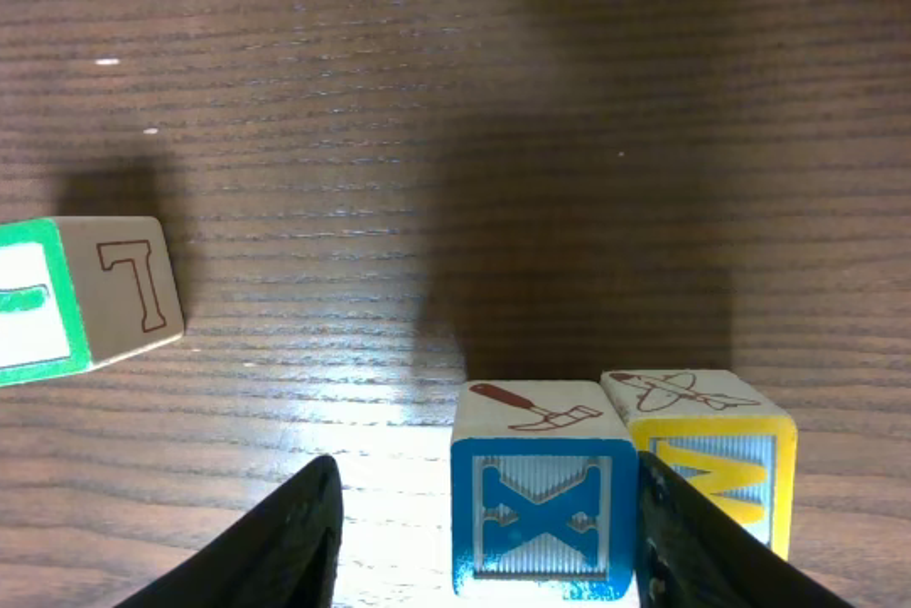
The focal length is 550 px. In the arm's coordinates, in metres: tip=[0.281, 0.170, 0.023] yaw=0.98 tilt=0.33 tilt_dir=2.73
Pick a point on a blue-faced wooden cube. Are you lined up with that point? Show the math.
Blue-faced wooden cube: pixel (542, 448)
Where the gripper would land: (474, 502)
Gap right in the image ≈ 0.012 m
Gap up in the image ≈ 0.011 m
Image right, in the arm's axes = (cos(yaw), sin(yaw)) = (cos(0.98), sin(0.98)) = (0.557, 0.830)
Image up, in the arm's axes = (-sin(yaw), cos(yaw)) = (-0.830, 0.557)
Move = gap right × image right + gap up × image up = 0.012 × (0.557, 0.830) + 0.011 × (-0.830, 0.557) = (-0.002, 0.016) m
New position = tip + move = (0.281, 0.170) + (-0.002, 0.016) = (0.279, 0.186) m
Distance to move = √((-0.002)² + 0.016²) = 0.016 m
Lined up (within 0.02 m)? 0.016 < 0.02, so yes
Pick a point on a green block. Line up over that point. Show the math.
Green block: pixel (14, 340)
Where the gripper would land: (474, 502)
Gap right in the image ≈ -0.087 m
Gap up in the image ≈ 0.026 m
Image right, in the arm's axes = (cos(yaw), sin(yaw)) = (cos(0.98), sin(0.98)) = (0.557, 0.830)
Image up, in the arm's axes = (-sin(yaw), cos(yaw)) = (-0.830, 0.557)
Move = gap right × image right + gap up × image up = -0.087 × (0.557, 0.830) + 0.026 × (-0.830, 0.557) = (-0.070, -0.058) m
New position = tip + move = (0.281, 0.170) + (-0.070, -0.058) = (0.211, 0.112) m
Distance to move = √((-0.070)² + (-0.058)²) = 0.091 m
Lined up to begin with (within 0.02 m)? 0.091 ≥ 0.02, so no
